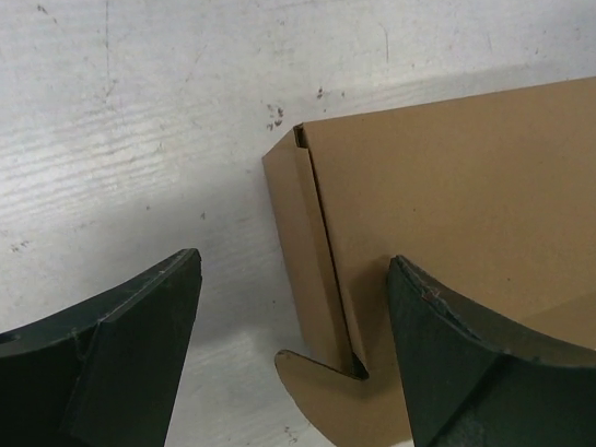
What's the straight distance from the spot at x=3, y=102 over to the spot at x=128, y=233?
Options: 3.4 cm | 1.7 cm | 0.9 cm | 6.8 cm
6.8 cm
Please estimate how far the spot at x=411, y=410 lies from the spot at x=396, y=102.
Options: 8.9 cm | 15.6 cm
15.6 cm
Does the camera see the spot at x=128, y=233 at a greater distance than the spot at x=411, y=410?
Options: No | Yes
Yes
If you stretched a string from the spot at x=552, y=152 straight to the spot at x=225, y=100, how long would it be?
Options: 14.5 cm | 9.1 cm | 23.1 cm | 36.9 cm
14.5 cm
How far from the camera would you say the spot at x=3, y=102 is?
Options: 23.5 cm | 33.7 cm | 16.4 cm
16.4 cm
